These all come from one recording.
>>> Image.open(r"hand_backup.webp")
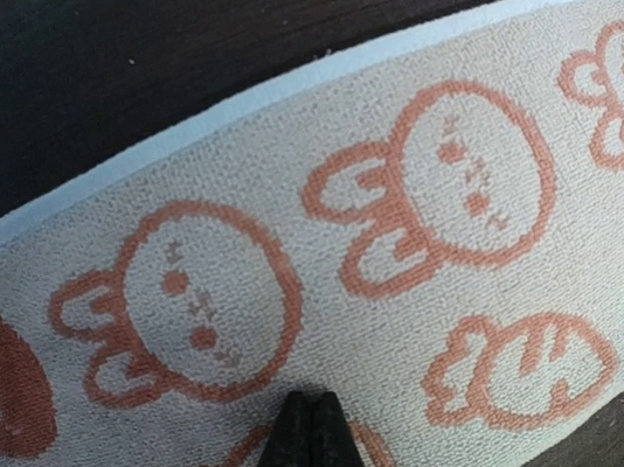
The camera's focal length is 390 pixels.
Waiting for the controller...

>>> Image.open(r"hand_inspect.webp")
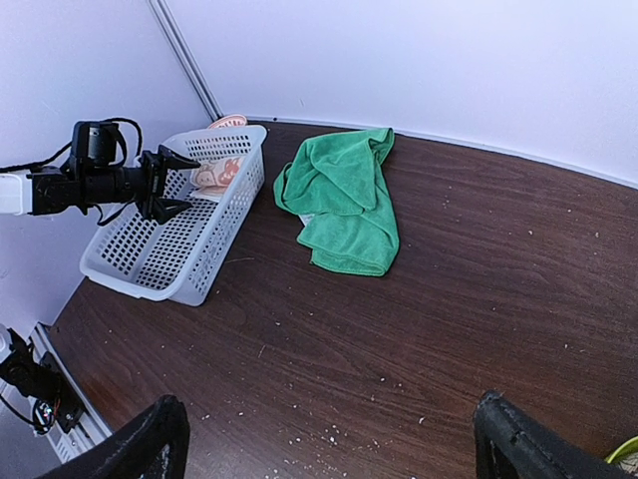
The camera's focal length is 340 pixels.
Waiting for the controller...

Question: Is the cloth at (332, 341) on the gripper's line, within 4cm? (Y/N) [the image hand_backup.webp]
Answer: Y

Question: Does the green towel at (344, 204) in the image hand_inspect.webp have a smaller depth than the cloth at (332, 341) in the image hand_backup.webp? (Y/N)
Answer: N

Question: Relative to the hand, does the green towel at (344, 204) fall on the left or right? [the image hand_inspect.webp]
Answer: right

